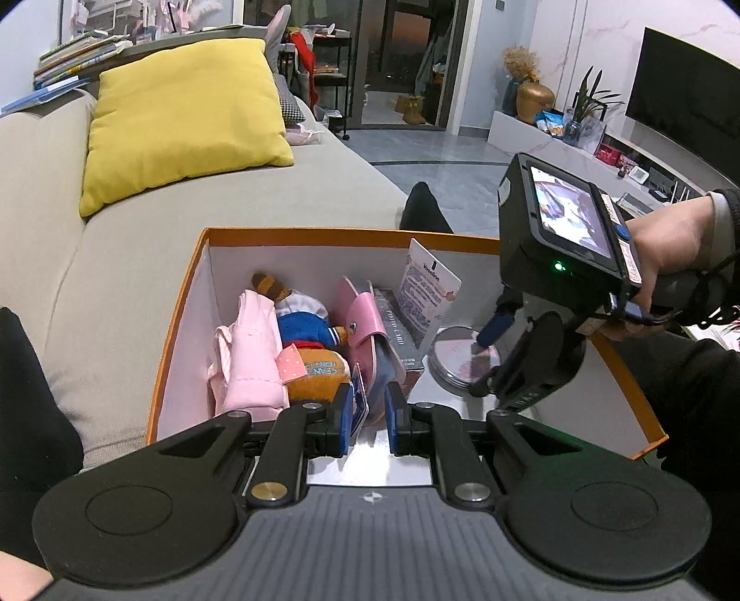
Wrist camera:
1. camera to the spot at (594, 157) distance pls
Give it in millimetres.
It's about 1764 millimetres away.
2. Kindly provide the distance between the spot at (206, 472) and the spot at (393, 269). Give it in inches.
Approximately 9.5 inches.
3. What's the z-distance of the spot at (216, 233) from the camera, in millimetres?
About 232 millimetres from the camera.
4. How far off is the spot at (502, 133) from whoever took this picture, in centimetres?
Approximately 233.6 centimetres.
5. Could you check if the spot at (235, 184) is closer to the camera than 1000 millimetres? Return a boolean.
True
